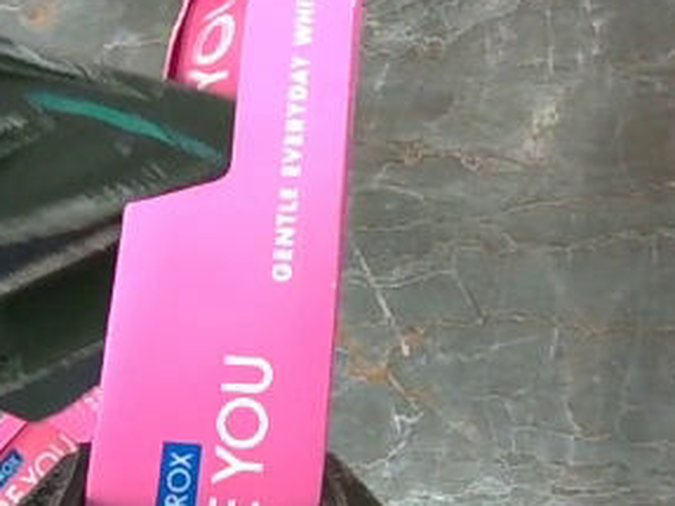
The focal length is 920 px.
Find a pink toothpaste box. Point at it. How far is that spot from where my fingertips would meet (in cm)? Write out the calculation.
Where the fingertips would meet: pixel (200, 476), depth: about 14.9 cm
Pink toothpaste box: pixel (208, 453), depth: about 12.8 cm
Forward = object depth - fingertip depth = 12.8 - 14.9 = -2.1 cm
Right of the fingertips: about 0.1 cm
Down from the fingertips: about -0.6 cm
Distance = sqrt(forward^2 + right^2 + down^2) = sqrt((-2.1)^2 + 0.1^2 + (-0.6)^2) = 2.2 cm
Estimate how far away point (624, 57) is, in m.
0.314
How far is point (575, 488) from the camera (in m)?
0.289
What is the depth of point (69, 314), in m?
0.186
